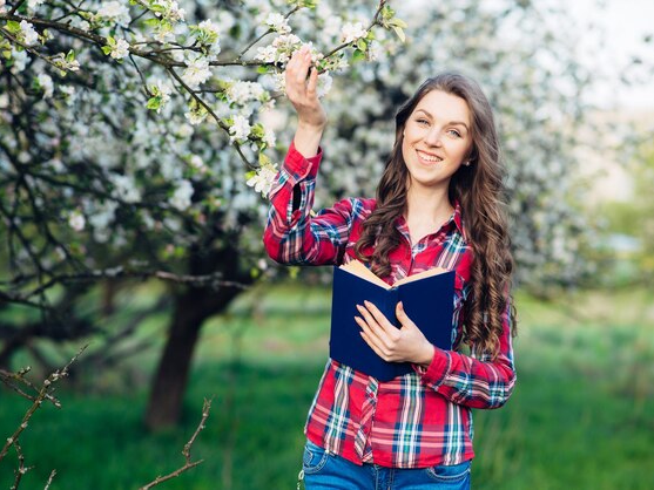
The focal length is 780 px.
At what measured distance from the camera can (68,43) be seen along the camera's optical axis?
319 cm

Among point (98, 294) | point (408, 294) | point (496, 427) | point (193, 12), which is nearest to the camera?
point (408, 294)

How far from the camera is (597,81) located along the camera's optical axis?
245 inches

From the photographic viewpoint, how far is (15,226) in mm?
3347

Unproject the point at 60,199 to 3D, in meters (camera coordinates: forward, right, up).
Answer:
(3.51, -1.20, 0.20)

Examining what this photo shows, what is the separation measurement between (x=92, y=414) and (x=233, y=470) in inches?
74.9

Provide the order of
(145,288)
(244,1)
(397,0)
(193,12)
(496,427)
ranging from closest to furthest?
(244,1) < (193,12) < (397,0) < (496,427) < (145,288)

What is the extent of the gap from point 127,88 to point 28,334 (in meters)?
4.63

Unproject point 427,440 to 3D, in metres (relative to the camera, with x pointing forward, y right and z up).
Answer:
(2.13, 0.27, -0.53)

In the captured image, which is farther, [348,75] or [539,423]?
[539,423]

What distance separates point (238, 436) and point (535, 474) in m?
2.31

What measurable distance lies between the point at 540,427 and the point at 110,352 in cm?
544

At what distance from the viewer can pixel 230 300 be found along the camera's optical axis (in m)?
5.76

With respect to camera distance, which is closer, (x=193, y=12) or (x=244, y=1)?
(x=244, y=1)

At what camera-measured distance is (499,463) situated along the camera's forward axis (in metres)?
5.41

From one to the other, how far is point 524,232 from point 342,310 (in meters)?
4.56

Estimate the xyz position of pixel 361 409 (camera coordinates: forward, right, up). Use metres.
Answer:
(2.13, 0.09, -0.45)

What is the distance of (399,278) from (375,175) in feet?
10.7

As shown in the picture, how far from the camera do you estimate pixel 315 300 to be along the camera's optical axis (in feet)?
57.3

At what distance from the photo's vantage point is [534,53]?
20.3 feet

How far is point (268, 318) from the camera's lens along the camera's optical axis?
49.8ft

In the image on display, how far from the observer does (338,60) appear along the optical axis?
2014 millimetres

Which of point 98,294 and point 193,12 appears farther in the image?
point 98,294
